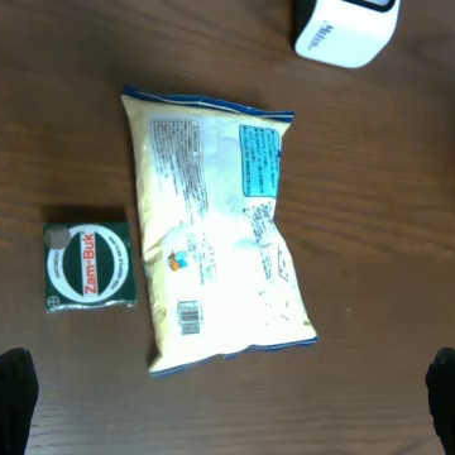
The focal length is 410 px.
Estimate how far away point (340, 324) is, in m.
0.385
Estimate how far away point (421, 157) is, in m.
0.455
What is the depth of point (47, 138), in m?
0.322
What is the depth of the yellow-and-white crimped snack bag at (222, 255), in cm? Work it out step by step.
Actual size: about 19.6 cm
Opposite edges: (206, 98), (233, 353)
Size in the image = sqrt((233 - 206)^2 + (353 - 98)^2) = 256 px
Depth = focal length * actual size / size in the image = 410 * 19.6 / 256 = 31.4 cm
